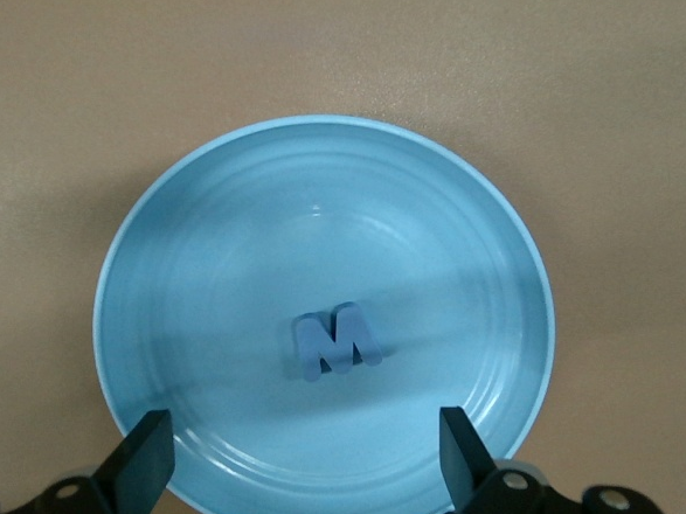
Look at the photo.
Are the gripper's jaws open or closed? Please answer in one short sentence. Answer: The gripper's jaws are open.
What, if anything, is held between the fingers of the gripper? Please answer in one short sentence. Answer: The gripper is not holding anything.
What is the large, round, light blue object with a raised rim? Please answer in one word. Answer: Plate
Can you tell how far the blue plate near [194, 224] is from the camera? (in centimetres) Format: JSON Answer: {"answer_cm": 19.6}
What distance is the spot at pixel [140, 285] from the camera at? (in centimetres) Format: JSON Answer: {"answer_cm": 19.7}
